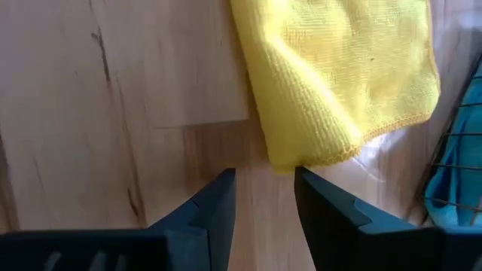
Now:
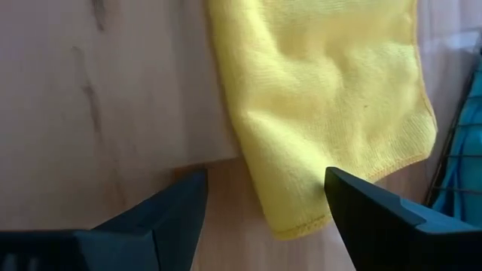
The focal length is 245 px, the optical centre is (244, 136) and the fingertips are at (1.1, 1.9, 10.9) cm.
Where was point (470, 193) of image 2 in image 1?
[468, 170]
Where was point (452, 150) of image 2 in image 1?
[453, 129]
